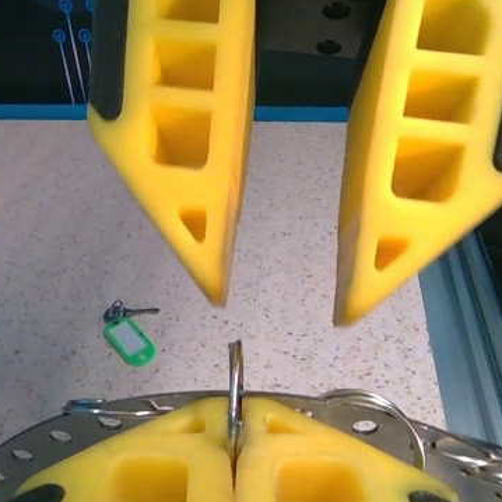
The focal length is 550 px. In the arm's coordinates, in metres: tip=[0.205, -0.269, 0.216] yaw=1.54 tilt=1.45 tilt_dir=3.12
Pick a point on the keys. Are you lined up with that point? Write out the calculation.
Keys: at (127, 337)
Going straight down, the gripper lands: below the image
Gap right in the image ~ -0.091 m
Gap up in the image ~ 0.223 m
Image right, in the arm's axes = (cos(yaw), sin(yaw)) = (cos(1.54), sin(1.54)) = (0.031, 1.000)
Image up, in the arm's axes = (-sin(yaw), cos(yaw)) = (-1.000, 0.031)
Move = gap right * image right + gap up * image up = -0.091 * (0.031, 1.000) + 0.223 * (-1.000, 0.031) = (-0.226, -0.084) m
Goal = tip + move = (0.205, -0.269) + (-0.226, -0.084) = (-0.021, -0.353) m
Length of the move = sqrt((-0.226)**2 + (-0.084)**2) = 0.241 m
Lined up (within 0.02 m)? 0.241 >= 0.02, so no
